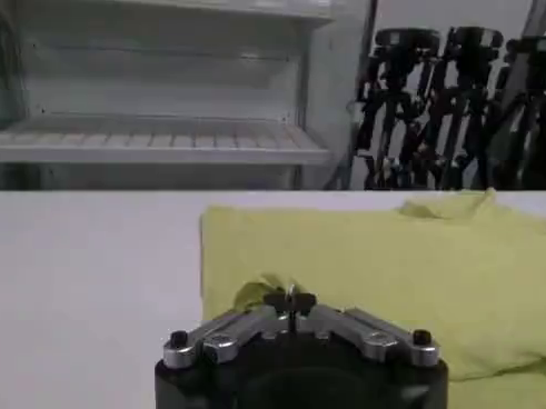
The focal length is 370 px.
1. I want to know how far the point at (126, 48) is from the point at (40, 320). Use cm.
Approx. 107.8 cm
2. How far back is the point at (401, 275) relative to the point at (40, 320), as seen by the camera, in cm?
Approx. 9.4 cm
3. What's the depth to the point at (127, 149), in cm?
Approx. 90.0 cm
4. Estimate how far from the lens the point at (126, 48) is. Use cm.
Approx. 113.5 cm
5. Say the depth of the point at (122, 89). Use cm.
Approx. 117.7 cm
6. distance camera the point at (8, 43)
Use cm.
Approx. 106.4 cm
